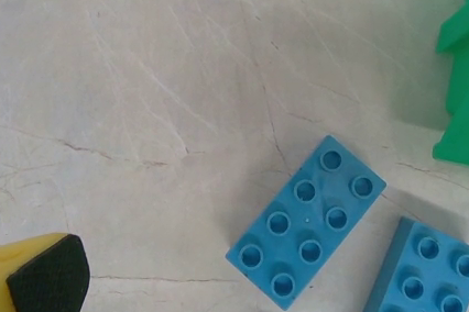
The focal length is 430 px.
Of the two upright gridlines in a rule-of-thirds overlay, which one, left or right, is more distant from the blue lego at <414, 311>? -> Left.
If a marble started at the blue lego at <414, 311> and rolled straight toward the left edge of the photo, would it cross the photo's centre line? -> Yes.
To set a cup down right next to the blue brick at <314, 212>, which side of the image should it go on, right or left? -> Right.
